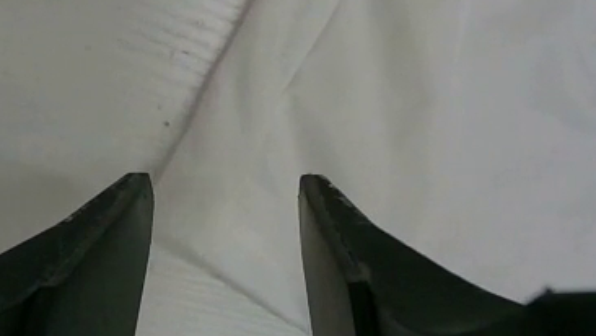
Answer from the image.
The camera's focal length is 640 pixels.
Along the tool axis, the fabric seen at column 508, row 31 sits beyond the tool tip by 98 mm.
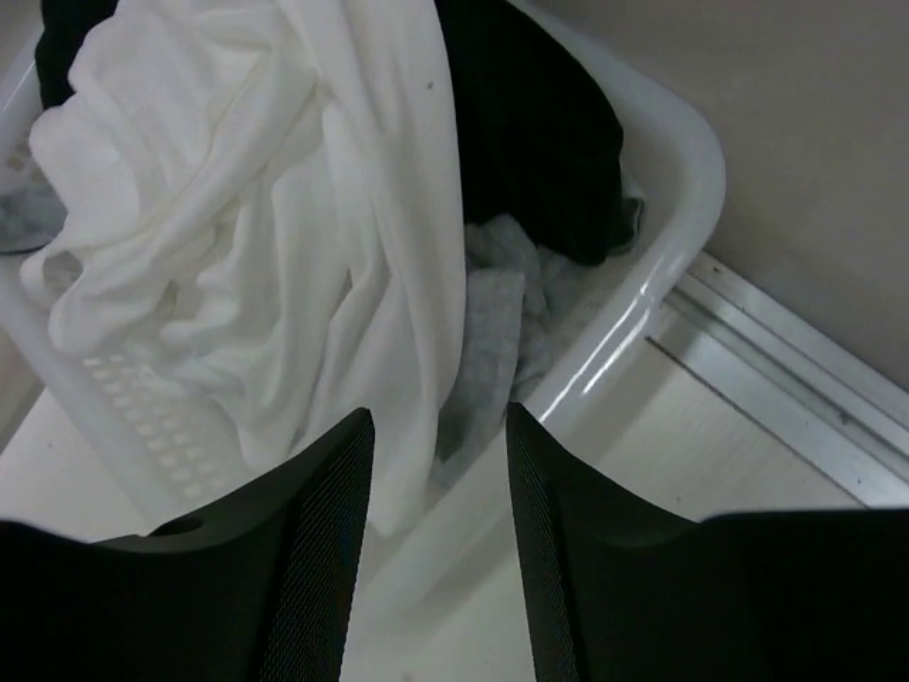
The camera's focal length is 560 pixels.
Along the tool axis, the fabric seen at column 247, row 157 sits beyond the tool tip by 82 mm.
